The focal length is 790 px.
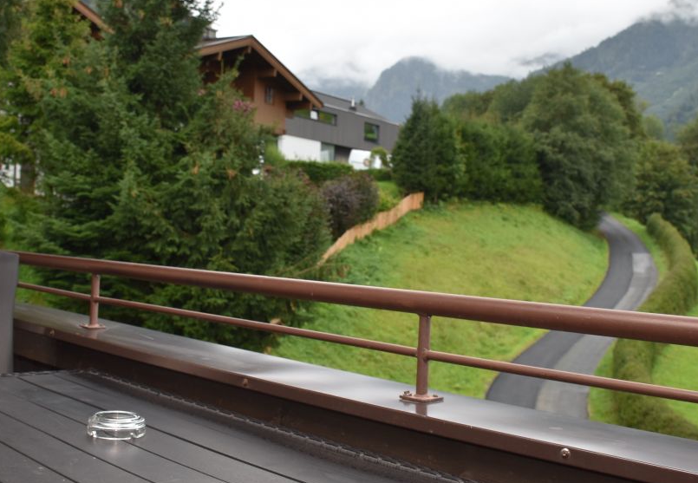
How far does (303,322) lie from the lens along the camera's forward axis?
9.55 m

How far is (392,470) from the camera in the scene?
1592mm

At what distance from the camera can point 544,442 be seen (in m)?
1.65

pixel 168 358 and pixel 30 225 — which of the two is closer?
pixel 168 358

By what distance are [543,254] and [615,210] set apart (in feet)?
47.1

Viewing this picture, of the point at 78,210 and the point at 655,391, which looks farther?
the point at 78,210

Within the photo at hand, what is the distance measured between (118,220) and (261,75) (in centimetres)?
1441

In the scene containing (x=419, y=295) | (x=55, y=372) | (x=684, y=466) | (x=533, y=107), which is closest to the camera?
(x=684, y=466)

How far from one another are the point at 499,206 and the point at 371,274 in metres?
11.0

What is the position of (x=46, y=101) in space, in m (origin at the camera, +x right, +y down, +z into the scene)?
(-3.43, -1.58, 8.99)

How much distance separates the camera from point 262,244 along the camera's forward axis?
8.84m

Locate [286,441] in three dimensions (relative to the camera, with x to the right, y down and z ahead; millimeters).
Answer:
(-139, 445, 1781)

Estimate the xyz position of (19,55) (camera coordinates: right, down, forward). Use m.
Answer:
(-6.03, -3.40, 14.50)

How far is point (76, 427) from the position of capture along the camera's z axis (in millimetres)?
1894

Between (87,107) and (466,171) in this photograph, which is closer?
(87,107)

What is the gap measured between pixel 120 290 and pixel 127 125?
1833 mm

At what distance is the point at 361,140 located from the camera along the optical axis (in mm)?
41041

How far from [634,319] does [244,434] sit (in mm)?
906

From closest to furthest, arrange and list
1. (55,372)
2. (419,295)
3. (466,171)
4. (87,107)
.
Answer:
(419,295) < (55,372) < (87,107) < (466,171)

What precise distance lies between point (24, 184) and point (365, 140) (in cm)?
2813

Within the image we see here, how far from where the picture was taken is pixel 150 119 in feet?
29.0

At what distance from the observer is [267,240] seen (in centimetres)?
880

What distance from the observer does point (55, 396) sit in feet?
7.36
